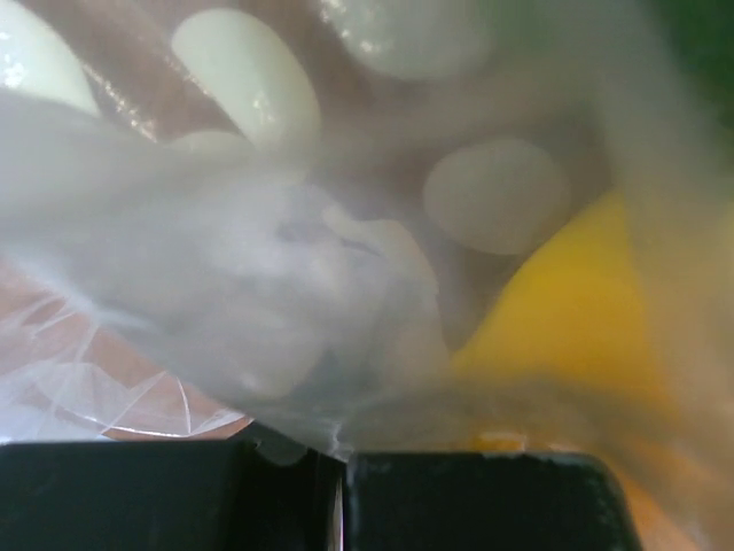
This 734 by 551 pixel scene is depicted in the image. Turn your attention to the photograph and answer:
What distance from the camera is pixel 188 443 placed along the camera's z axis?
0.034 metres

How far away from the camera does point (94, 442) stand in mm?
34

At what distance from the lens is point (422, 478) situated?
1.27 inches

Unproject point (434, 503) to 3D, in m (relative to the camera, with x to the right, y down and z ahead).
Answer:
(0.004, 0.016, 0.031)

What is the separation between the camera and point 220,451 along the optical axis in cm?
3.4

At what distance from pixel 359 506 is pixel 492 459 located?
0.41 inches

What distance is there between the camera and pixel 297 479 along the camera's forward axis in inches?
1.77

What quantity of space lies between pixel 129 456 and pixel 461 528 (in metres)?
0.025

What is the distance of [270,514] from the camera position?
46 mm

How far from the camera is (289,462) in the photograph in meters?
0.043

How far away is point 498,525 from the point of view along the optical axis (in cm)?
3.0

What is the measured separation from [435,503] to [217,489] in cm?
1.6

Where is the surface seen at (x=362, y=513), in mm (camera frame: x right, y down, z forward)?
(-1, 16, 31)

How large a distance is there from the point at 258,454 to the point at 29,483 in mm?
17

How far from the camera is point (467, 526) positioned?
30mm

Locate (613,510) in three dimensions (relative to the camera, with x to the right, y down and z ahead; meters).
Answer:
(0.017, 0.016, 0.031)
